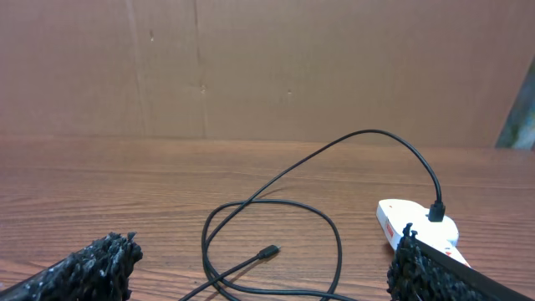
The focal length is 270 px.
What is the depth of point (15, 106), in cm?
64.8
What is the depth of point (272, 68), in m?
0.571
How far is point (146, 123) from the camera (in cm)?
64.3
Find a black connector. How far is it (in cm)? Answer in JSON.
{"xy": [437, 210], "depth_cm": 28.8}
